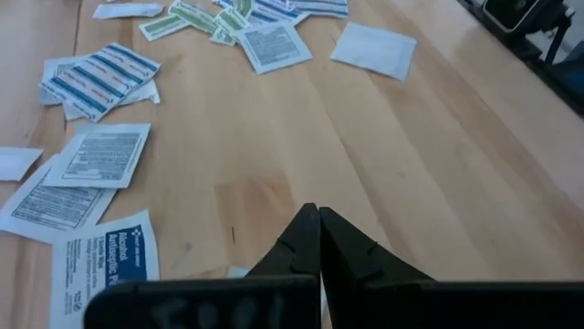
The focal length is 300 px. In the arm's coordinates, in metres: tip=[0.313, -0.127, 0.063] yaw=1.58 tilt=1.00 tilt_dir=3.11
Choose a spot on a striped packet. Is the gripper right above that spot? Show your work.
Striped packet: at (92, 87)
Spot straight below the gripper: (307, 266)
Error right in the picture ≈ -0.153 m
Error up in the picture ≈ 0.122 m
Picture right, in the arm's axes = (cos(yaw), sin(yaw)) = (cos(1.58), sin(1.58)) = (-0.009, 1.000)
Picture up, in the arm's axes = (-sin(yaw), cos(yaw)) = (-1.000, -0.009)
Move = error right × picture right + error up × picture up = -0.153 × (-0.009, 1.000) + 0.122 × (-1.000, -0.009) = (-0.121, -0.154) m
Goal = tip + move = (0.313, -0.127) + (-0.121, -0.154) = (0.192, -0.281) m
Length of the move = √((-0.121)² + (-0.154)²) = 0.196 m
Lined up (within 0.02 m)? 0.196 ≥ 0.02, so no
